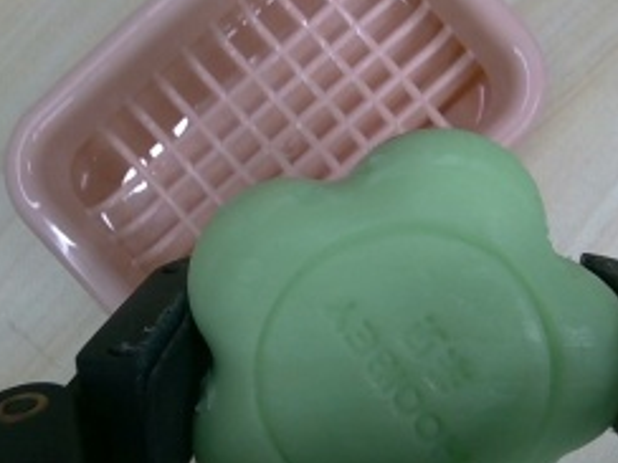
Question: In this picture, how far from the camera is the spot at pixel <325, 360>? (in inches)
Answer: Around 2.7 inches.

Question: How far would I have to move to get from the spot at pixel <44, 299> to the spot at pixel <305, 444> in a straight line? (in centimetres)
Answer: Around 12.5 centimetres.

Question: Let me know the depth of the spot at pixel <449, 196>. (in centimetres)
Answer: Around 7.0 centimetres.

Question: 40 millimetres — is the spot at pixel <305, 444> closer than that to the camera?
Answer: No.

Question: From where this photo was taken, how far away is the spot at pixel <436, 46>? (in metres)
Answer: Around 0.157 metres.

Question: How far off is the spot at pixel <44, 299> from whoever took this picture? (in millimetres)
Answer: Around 167 millimetres.

